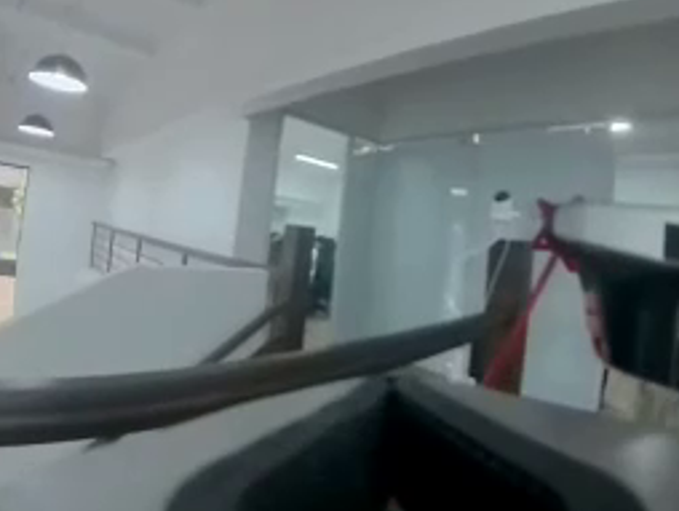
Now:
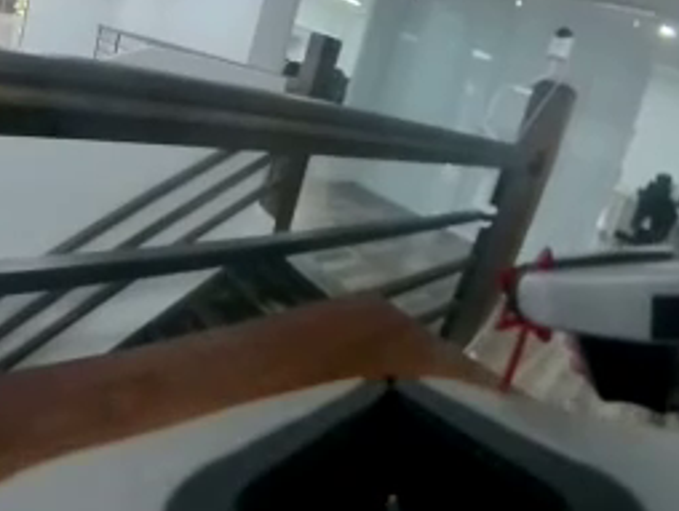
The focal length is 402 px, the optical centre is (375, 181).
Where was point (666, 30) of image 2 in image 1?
[621, 126]
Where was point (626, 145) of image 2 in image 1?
hidden
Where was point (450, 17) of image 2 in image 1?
[419, 170]
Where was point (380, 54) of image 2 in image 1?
[362, 214]
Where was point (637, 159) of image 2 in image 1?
hidden
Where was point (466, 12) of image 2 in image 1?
[432, 162]
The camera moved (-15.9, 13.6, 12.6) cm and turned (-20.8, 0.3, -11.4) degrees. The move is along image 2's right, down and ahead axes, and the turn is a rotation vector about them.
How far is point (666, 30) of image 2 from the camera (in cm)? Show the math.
Same point in image 1: (621, 126)
Lens distortion: too large to triangulate
Estimated depth ≈ 286.7 cm
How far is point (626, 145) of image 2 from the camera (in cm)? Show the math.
Same point in image 1: hidden, so can't triangulate
Estimated depth ≈ 305.5 cm
